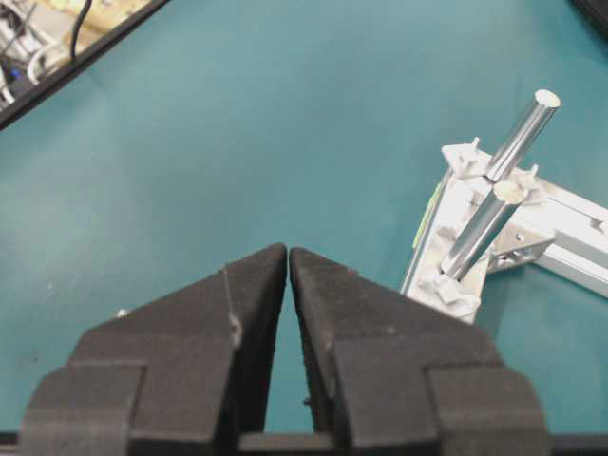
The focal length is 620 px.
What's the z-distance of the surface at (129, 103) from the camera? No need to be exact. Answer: Approximately 35 cm.
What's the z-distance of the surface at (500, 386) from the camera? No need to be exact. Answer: Approximately 8 cm.
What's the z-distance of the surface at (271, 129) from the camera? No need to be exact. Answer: Approximately 36 cm.
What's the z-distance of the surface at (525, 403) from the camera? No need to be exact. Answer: Approximately 7 cm.
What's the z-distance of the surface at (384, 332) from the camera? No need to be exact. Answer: Approximately 9 cm.
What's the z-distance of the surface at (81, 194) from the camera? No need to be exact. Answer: Approximately 30 cm.
